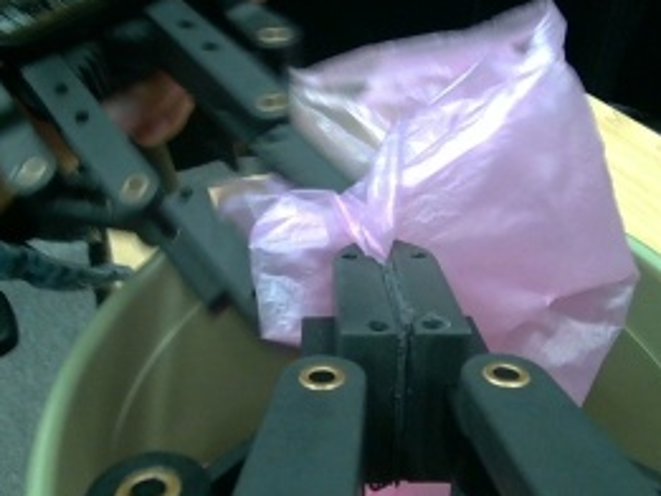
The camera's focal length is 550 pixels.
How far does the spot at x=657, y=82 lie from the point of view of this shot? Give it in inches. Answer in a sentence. From where the picture was taken, the spot at x=657, y=82 is about 61 in away.
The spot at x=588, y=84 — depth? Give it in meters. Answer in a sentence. The spot at x=588, y=84 appears at a camera distance of 1.61 m.
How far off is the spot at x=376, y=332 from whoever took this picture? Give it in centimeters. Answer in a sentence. The spot at x=376, y=332 lies at roughly 8 cm from the camera.
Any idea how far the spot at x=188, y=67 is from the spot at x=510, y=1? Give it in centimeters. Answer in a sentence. The Euclidean distance from the spot at x=188, y=67 to the spot at x=510, y=1 measures 158 cm.
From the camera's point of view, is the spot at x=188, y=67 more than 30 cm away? No
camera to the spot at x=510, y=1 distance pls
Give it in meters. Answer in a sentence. The spot at x=510, y=1 has a depth from the camera of 1.50 m.
